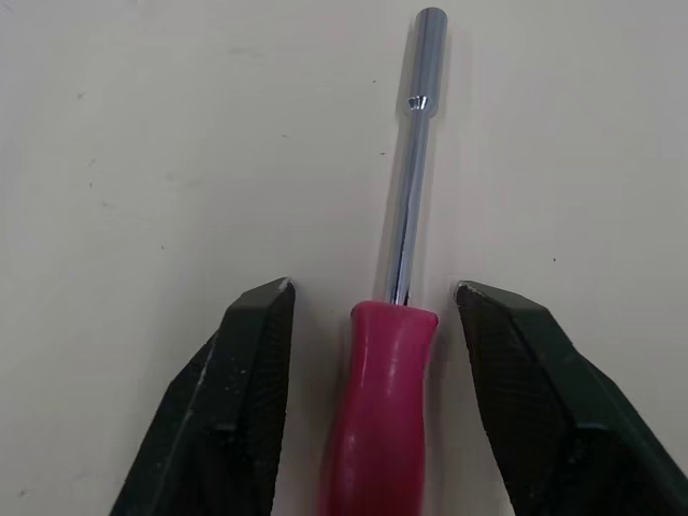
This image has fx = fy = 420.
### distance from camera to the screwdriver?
8.4 centimeters

